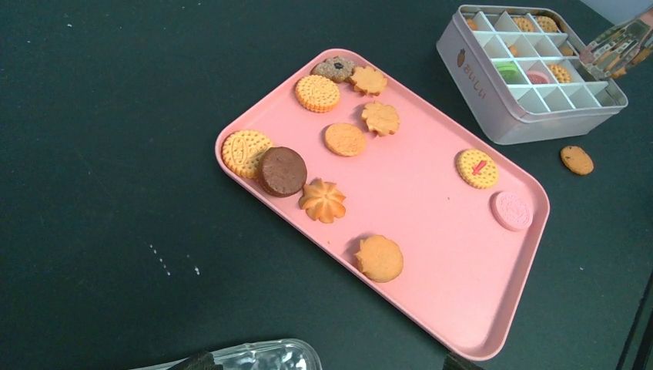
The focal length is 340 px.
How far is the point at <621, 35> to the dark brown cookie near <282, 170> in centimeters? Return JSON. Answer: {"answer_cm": 42}
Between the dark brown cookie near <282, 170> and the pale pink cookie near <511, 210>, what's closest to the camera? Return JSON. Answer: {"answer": "dark brown cookie"}
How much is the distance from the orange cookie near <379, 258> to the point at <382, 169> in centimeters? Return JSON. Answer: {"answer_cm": 10}
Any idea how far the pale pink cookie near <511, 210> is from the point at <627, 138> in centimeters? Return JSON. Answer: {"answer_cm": 28}
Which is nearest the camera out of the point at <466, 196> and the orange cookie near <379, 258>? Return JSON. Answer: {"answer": "orange cookie near <379, 258>"}
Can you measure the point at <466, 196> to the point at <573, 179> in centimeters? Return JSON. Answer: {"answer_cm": 16}
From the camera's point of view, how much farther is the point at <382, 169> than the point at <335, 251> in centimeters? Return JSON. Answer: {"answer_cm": 5}
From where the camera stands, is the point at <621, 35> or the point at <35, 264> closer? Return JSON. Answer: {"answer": "point at <35, 264>"}
